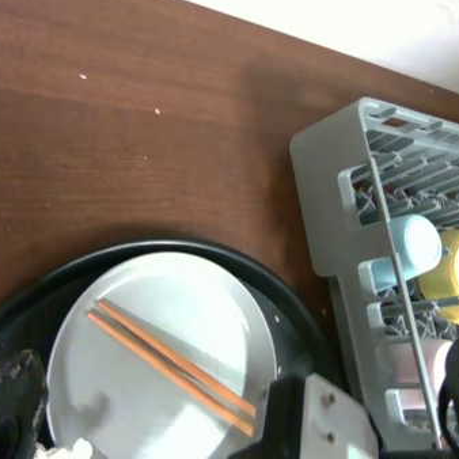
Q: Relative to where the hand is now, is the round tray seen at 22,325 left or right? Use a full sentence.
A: Relative to the end effector, the round tray seen at 22,325 falls on the left.
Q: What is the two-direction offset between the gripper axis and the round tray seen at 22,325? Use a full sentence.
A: In the gripper's own frame, pointing the fingers straight at the round tray seen at 22,325 calls for a shift of 0.164 meters left and 0.127 meters down.
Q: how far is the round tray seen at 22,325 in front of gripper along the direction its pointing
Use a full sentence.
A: The remaining forward travel before the fingers are even with the round tray seen at 22,325 is 0.164 meters.
